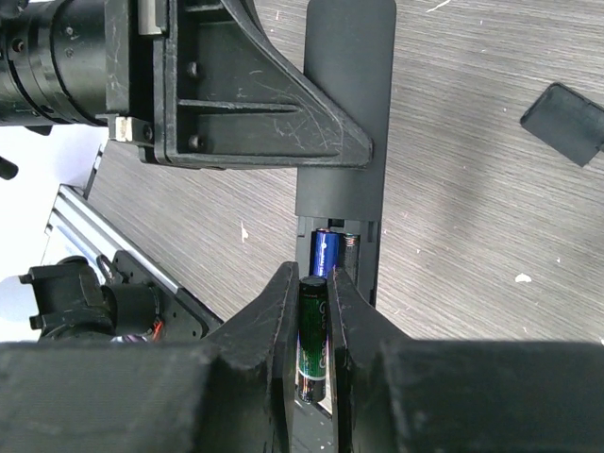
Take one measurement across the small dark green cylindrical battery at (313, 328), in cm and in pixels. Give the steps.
True size ≈ 4.2 cm
Edge pixels: (313, 276), (313, 401)
Apparent size = 401 − 276 = 125 px
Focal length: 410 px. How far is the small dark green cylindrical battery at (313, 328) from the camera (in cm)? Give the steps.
Distance from the camera = focal length × true size ÷ apparent size = 410 × 4.2 ÷ 125 = 13.8 cm
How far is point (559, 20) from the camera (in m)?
0.303
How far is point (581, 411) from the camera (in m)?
0.031
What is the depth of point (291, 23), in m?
0.440
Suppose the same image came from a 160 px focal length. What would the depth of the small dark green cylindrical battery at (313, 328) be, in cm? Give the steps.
Distance from the camera = focal length × true size ÷ apparent size = 160 × 4.2 ÷ 125 = 5.4 cm
